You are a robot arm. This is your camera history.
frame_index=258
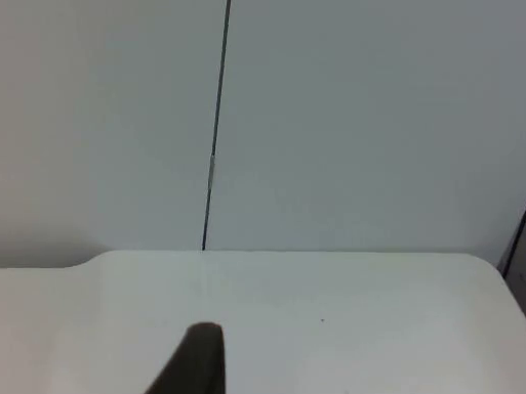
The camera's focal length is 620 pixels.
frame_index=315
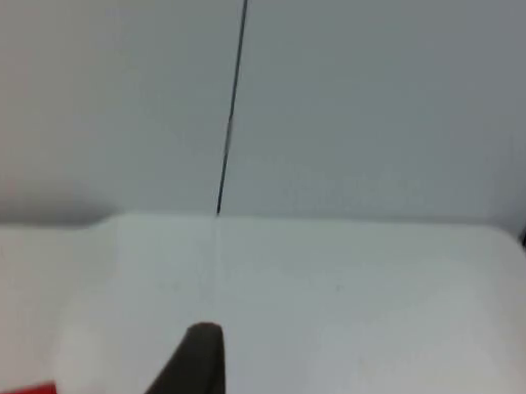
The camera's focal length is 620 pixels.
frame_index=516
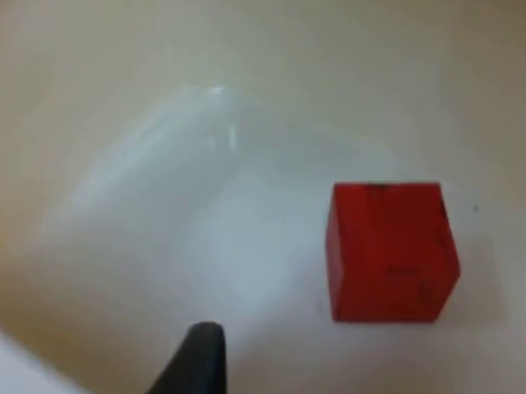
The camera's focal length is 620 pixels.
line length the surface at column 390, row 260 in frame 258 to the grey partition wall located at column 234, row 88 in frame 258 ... 33 cm
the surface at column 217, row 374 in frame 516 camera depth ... 9 cm
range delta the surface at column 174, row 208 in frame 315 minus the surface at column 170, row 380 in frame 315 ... 64 cm
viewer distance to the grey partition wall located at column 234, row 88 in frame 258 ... 61 cm
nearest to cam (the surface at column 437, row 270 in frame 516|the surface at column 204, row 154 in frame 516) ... The surface at column 437, row 270 in frame 516
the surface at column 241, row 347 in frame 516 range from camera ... 29 cm
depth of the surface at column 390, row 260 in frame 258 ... 80 cm
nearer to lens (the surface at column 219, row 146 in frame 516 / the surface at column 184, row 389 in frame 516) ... The surface at column 184, row 389 in frame 516
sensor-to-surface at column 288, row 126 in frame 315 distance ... 65 cm
